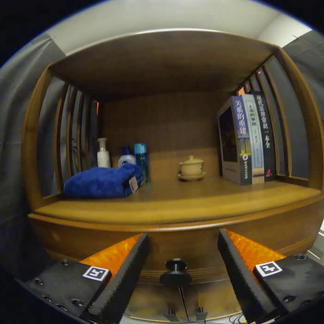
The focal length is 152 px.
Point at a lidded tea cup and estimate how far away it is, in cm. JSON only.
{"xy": [191, 167], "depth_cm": 44.7}
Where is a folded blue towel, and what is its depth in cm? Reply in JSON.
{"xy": [103, 181], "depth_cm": 28.9}
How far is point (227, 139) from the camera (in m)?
0.409
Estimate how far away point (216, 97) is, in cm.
52.3
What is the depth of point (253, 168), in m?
0.328
